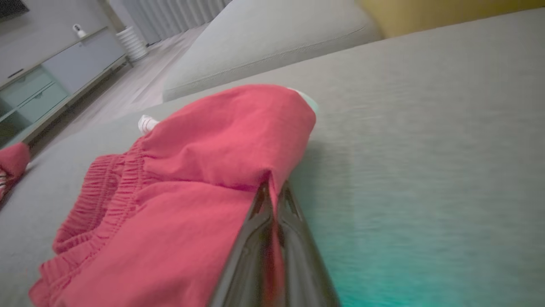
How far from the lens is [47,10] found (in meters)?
1.991

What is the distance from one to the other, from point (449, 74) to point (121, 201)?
0.260 m

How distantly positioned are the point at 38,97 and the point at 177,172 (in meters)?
2.484

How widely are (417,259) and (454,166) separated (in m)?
0.058

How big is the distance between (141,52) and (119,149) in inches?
133.94

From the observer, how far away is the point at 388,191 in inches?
4.54

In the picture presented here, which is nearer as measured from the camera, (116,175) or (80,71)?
(116,175)

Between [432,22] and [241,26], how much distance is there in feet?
1.447

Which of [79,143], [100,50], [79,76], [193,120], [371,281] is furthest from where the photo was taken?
[100,50]

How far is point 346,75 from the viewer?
8.24 inches

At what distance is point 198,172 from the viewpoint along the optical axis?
4.60 inches

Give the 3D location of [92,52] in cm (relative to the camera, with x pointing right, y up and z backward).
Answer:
(-189.1, 123.6, -210.5)

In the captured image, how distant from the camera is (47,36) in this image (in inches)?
78.79

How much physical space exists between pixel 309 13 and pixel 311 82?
0.381 meters

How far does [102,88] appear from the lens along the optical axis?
2346 millimetres

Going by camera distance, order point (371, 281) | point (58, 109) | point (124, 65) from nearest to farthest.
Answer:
point (371, 281) → point (58, 109) → point (124, 65)

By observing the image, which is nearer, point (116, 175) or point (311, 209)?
point (311, 209)

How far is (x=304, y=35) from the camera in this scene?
17.18 inches

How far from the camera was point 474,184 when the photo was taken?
104 mm

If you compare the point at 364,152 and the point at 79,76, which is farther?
the point at 79,76

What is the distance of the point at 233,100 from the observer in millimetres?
116

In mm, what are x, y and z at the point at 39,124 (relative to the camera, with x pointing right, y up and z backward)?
(-1898, 378, -1614)

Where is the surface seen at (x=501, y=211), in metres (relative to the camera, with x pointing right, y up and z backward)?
(0.107, -0.019, -0.093)
